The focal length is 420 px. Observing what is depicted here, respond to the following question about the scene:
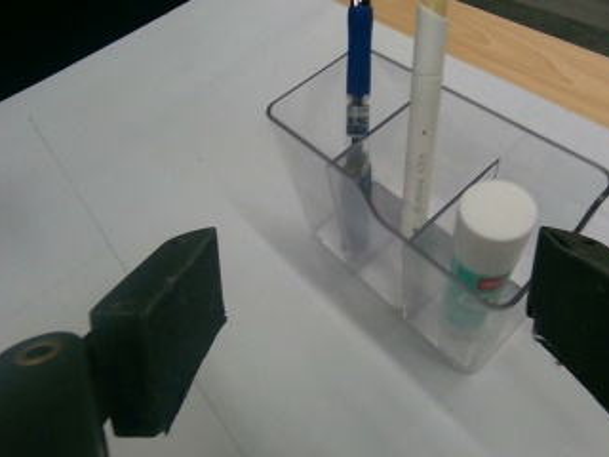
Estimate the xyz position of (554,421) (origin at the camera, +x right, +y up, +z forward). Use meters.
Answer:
(0.115, -0.089, 0.180)

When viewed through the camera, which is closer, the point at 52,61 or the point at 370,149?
the point at 370,149

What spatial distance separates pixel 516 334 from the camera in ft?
0.671

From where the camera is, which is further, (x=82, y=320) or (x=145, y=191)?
(x=145, y=191)

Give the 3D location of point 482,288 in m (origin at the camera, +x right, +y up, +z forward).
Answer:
(0.069, -0.023, 0.155)

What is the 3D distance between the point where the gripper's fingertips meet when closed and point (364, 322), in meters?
0.124

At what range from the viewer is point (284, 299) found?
0.245 m

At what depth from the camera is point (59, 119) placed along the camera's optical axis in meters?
0.393

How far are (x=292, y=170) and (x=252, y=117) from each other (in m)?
0.154

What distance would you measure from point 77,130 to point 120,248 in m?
0.151

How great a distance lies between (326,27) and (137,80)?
187 mm

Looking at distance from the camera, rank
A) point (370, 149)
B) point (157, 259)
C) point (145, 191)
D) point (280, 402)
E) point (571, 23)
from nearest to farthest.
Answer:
point (157, 259), point (370, 149), point (280, 402), point (145, 191), point (571, 23)

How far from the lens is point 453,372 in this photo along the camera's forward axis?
20.1cm

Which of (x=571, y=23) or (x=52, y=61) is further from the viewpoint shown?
(x=571, y=23)

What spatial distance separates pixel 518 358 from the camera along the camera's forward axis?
0.198m

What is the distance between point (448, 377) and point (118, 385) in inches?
6.85

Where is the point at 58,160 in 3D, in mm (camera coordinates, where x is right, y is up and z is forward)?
(-204, 56, 360)

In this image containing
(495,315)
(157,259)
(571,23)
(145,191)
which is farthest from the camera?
(571,23)

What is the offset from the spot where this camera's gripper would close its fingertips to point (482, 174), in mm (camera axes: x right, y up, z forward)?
(56, 29, 55)

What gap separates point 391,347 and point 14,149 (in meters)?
0.365

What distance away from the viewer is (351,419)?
200mm

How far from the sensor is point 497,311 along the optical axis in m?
0.129

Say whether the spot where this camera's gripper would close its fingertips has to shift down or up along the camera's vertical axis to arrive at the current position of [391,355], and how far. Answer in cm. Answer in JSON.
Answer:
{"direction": "down", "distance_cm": 6.0}

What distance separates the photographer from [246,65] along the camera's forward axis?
38.6cm

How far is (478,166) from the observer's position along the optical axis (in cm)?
18.2

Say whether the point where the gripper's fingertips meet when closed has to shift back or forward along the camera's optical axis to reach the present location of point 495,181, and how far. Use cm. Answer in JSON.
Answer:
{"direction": "forward", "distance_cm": 3.2}

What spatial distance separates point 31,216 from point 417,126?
0.300 metres
